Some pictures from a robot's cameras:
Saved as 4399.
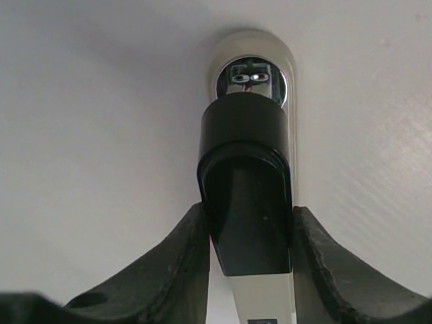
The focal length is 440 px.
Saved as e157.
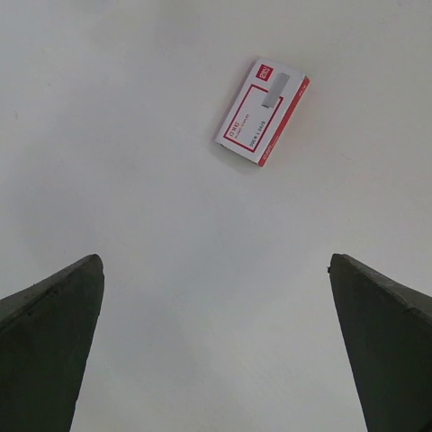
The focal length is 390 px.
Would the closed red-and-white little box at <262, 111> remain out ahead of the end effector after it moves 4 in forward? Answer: Yes
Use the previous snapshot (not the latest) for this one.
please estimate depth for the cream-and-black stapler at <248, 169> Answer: 4.8 in
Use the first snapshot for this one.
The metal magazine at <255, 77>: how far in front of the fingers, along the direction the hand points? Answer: 1.9 in
